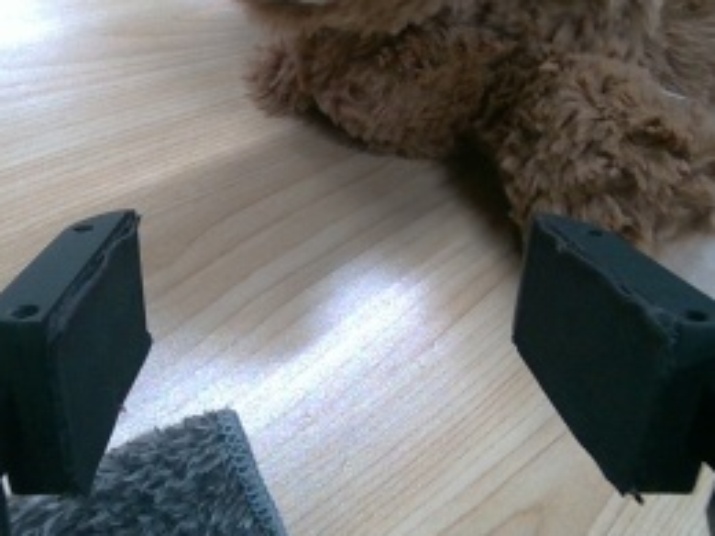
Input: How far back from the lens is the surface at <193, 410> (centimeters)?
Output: 15.8 centimeters
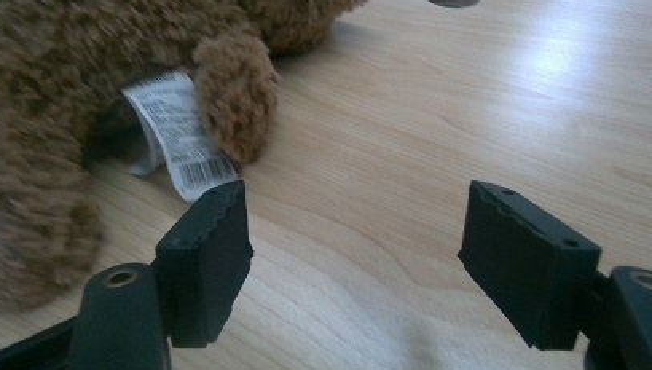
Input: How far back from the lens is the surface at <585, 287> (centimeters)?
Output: 6.7 centimeters
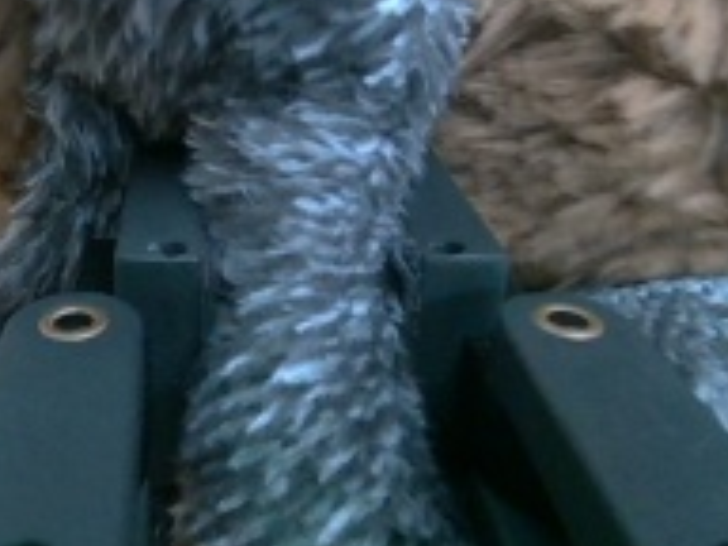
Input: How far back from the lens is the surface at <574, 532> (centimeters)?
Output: 6.2 centimeters
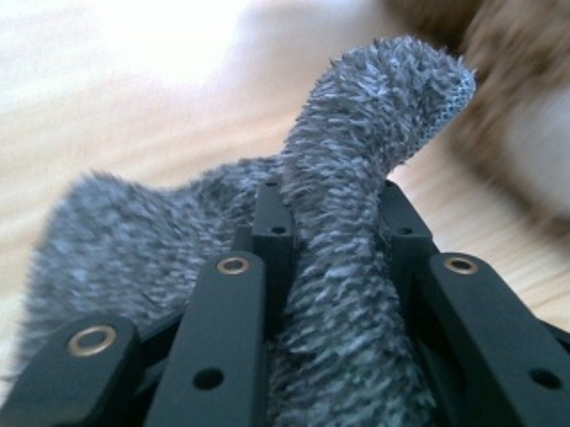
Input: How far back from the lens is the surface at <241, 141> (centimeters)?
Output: 16.3 centimeters
